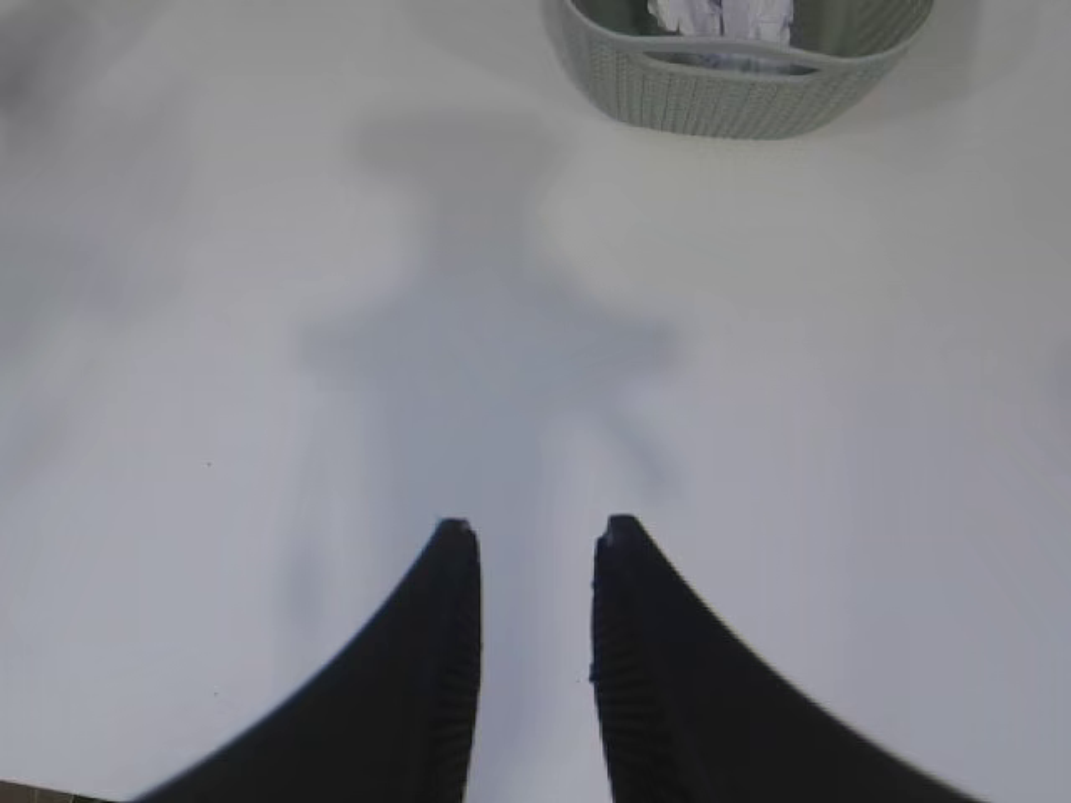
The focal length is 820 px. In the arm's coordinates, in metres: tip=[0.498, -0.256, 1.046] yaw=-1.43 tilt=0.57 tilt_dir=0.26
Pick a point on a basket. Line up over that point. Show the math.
Basket: at (753, 82)
Going straight down, the gripper lands at: (562, 501)
Error right in the picture ≈ 0.078 m
Error up in the picture ≈ 0.164 m
Picture right, in the arm's axes = (cos(yaw), sin(yaw)) = (cos(-1.43), sin(-1.43)) = (0.140, -0.990)
Picture up, in the arm's axes = (-sin(yaw), cos(yaw)) = (0.990, 0.140)
Move = error right · picture right + error up · picture up = 0.078 · (0.140, -0.990) + 0.164 · (0.990, 0.140) = (0.173, -0.054) m
Target = tip + move = (0.498, -0.256) + (0.173, -0.054) = (0.671, -0.310) m
Distance to move = √(0.173² + (-0.054)²) = 0.181 m
Lined up before the move (within 0.02 m)? 0.181 ≥ 0.02, so no
